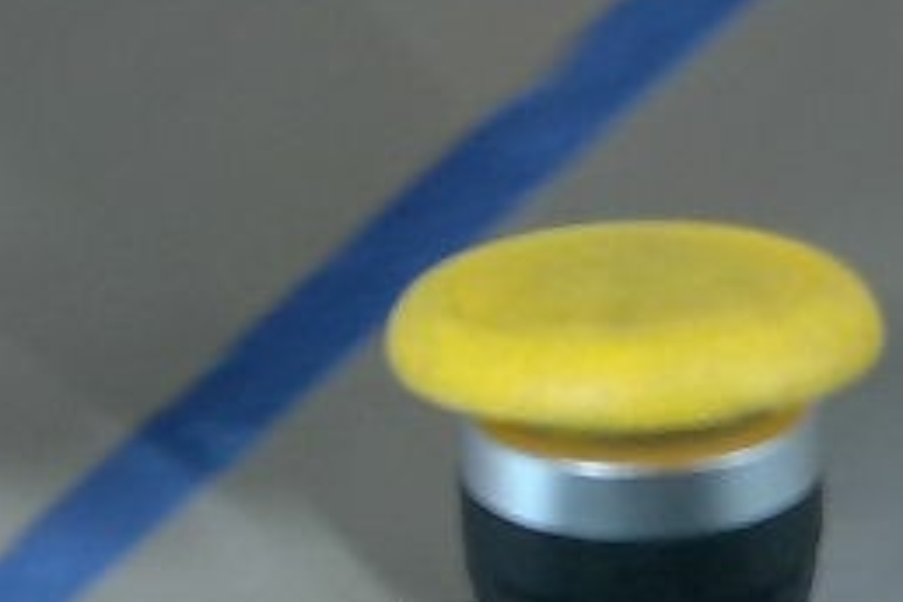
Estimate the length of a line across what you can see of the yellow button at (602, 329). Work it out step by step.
True size: about 4.0 cm
Endpoints: (390, 329), (880, 329)
Size in the image = 880 - 390 = 490 px
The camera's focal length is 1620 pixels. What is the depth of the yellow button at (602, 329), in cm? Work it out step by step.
Distance from the camera = focal length * true size / size in the image = 1620 * 4.0 / 490 = 13.2 cm
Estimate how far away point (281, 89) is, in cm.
16.9
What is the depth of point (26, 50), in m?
0.17
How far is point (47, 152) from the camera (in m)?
0.17
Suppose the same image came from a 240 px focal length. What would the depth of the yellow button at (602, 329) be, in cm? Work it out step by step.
Distance from the camera = focal length * true size / size in the image = 240 * 4.0 / 490 = 2.0 cm
